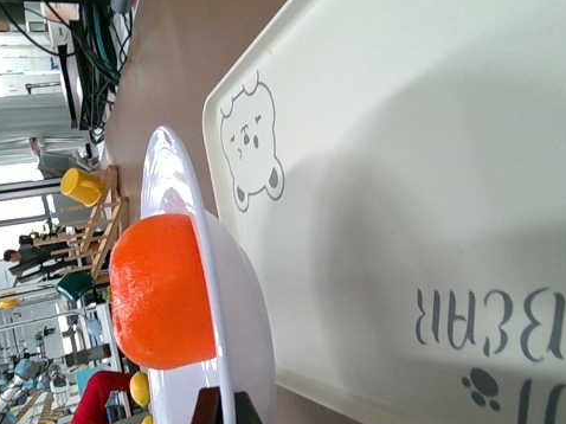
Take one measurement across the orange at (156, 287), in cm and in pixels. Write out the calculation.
Real size ≈ 6.4 cm
Endpoints: (146, 218), (169, 367)
Size in pixels = √((169 − 146)² + (367 − 218)²) = 151 px
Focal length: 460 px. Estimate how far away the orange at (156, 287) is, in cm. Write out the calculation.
Depth = focal length × real size / size in pixels = 460 × 6.4 / 151 = 19.5 cm
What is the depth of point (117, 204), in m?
1.02
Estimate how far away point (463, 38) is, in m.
0.19
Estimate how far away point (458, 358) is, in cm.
22.0
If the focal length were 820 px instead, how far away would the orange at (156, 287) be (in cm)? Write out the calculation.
Depth = focal length × real size / size in pixels = 820 × 6.4 / 151 = 34.8 cm
